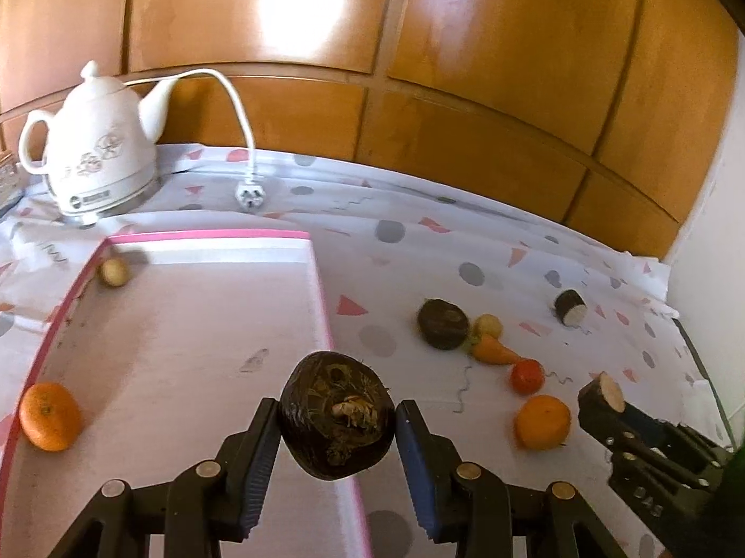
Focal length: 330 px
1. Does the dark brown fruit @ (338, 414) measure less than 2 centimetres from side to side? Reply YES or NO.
NO
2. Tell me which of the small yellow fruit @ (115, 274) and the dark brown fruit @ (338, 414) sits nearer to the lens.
dark brown fruit
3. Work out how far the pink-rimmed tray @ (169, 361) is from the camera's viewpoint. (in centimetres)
18.9
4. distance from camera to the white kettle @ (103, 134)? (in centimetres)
24.2
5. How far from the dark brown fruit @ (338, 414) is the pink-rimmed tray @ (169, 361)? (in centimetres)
13.7
